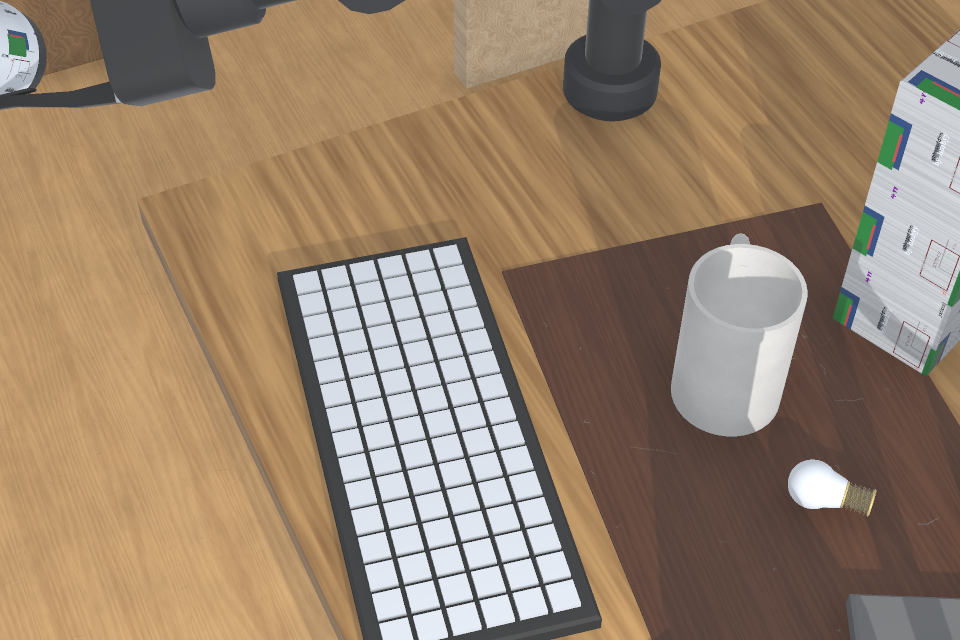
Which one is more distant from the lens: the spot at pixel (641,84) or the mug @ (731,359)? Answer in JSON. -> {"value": "spot at pixel (641,84)"}
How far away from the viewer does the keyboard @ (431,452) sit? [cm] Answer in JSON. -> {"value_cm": 90.4}
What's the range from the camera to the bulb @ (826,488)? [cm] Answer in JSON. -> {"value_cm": 87.4}
